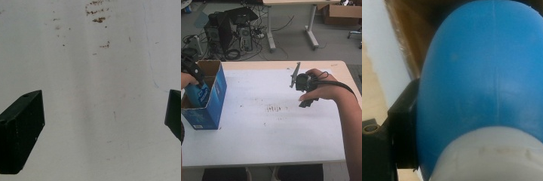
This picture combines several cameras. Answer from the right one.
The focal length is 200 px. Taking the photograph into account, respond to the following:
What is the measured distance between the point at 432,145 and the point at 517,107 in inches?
1.36

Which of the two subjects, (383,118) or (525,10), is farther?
(383,118)

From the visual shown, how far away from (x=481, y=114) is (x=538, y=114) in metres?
0.021

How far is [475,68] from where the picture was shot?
0.071 m

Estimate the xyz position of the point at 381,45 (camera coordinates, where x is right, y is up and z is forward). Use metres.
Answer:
(-0.107, 0.069, 0.307)

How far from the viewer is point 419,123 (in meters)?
0.080

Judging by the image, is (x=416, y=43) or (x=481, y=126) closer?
(x=481, y=126)

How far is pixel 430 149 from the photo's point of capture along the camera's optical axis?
7.5 centimetres

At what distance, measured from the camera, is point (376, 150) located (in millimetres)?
65

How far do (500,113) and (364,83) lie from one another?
32.7 centimetres

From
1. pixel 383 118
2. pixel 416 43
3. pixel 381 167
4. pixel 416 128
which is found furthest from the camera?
pixel 383 118

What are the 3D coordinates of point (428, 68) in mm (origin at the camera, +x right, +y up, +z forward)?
(-10, 9, 83)

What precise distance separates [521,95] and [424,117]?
3.7 centimetres

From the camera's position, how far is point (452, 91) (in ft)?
0.237

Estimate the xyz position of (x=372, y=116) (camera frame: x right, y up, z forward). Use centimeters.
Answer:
(-14.2, -4.6, 36.4)

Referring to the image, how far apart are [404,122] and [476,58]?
1.47 inches

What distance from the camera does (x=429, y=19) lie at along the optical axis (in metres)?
0.204

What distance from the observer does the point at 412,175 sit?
379 mm

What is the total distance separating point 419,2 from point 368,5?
0.156 m

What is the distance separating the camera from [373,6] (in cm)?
29.4

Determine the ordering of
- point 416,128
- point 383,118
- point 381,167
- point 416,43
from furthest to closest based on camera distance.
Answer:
point 383,118, point 416,43, point 416,128, point 381,167

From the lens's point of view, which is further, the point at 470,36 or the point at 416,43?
the point at 416,43

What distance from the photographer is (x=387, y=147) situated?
66 millimetres
